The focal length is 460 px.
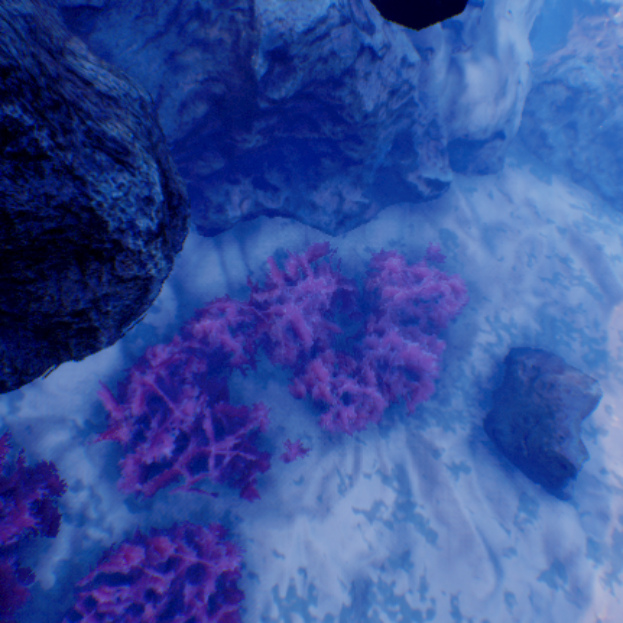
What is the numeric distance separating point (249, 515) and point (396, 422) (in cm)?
257

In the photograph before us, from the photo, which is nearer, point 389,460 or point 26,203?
point 26,203

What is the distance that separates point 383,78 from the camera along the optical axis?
579 centimetres

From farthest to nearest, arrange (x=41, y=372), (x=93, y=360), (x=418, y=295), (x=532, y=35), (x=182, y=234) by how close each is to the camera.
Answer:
1. (x=532, y=35)
2. (x=418, y=295)
3. (x=93, y=360)
4. (x=182, y=234)
5. (x=41, y=372)

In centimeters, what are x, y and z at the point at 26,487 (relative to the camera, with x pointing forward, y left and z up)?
(462, 259, -158)

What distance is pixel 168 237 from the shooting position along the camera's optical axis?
247 centimetres

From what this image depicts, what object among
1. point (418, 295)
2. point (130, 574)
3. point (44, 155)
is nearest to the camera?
point (44, 155)

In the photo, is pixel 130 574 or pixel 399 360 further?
pixel 399 360

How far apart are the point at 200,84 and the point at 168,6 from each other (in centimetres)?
78

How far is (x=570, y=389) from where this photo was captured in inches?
246

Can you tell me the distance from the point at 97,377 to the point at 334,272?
3650 millimetres

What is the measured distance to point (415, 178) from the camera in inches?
306

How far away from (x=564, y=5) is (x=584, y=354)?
9.66 meters

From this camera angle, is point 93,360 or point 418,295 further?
point 418,295

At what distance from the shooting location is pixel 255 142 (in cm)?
599

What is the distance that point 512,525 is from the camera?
694cm

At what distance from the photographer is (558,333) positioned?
8.45 meters

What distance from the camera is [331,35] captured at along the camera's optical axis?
494 cm

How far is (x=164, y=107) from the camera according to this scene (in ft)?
16.4

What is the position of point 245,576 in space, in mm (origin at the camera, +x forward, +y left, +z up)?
(5685, 731, -2979)

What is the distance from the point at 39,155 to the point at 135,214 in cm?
46

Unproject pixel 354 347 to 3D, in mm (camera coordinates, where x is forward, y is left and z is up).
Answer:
(7406, -711, -539)

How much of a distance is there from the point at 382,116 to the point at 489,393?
193 inches
